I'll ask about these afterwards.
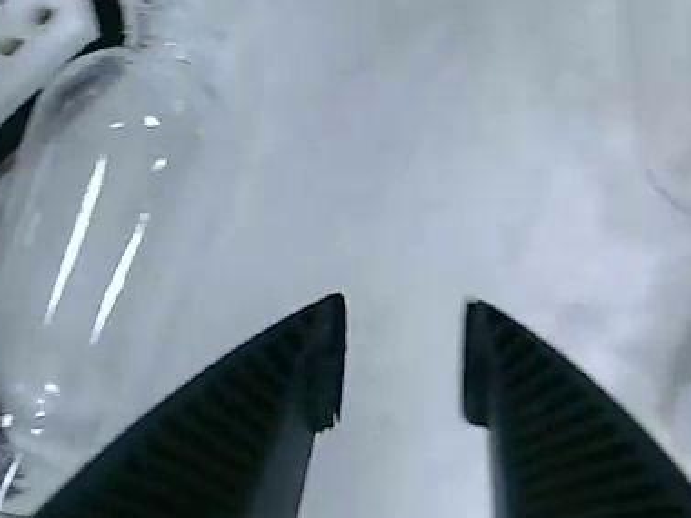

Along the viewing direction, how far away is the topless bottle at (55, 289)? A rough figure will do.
Approximately 204 millimetres

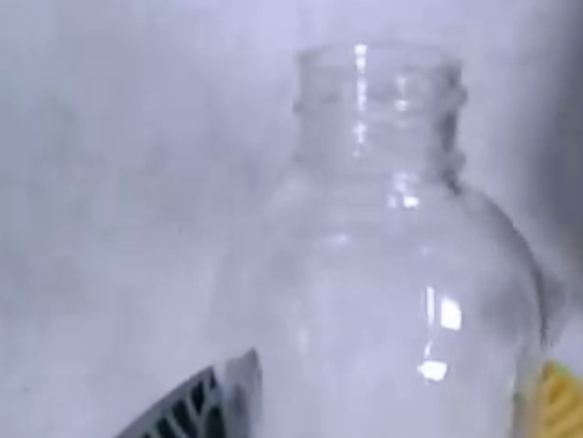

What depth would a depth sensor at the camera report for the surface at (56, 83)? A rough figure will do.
Approximately 187 millimetres

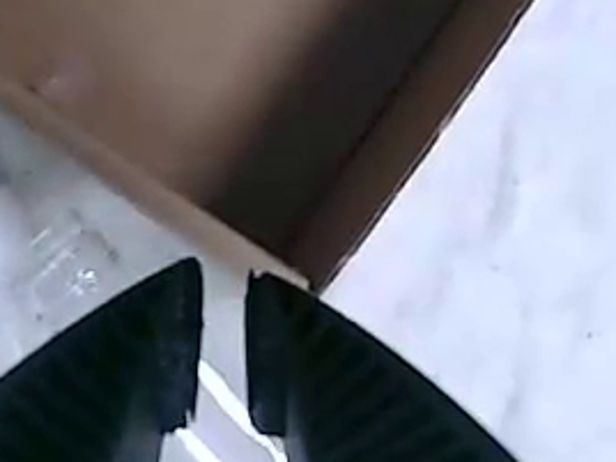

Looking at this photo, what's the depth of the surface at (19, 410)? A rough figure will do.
Approximately 109 millimetres

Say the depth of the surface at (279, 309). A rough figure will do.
Approximately 134 millimetres

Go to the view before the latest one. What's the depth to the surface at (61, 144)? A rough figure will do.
Approximately 186 millimetres

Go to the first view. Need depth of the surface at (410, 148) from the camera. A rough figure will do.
Approximately 201 millimetres

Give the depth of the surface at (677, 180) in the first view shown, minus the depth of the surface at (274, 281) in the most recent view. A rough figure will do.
66 millimetres

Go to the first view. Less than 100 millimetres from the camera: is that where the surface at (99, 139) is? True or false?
False

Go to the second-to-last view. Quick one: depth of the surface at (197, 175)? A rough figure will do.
Approximately 185 millimetres

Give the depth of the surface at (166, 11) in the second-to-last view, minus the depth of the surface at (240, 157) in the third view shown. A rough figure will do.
-31 millimetres

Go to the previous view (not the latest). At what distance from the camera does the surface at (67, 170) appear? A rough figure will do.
Approximately 185 millimetres

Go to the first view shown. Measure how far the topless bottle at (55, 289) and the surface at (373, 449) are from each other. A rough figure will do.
Approximately 87 millimetres

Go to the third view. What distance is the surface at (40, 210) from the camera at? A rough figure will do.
Approximately 214 millimetres

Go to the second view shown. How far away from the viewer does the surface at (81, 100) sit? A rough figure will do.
Approximately 186 millimetres

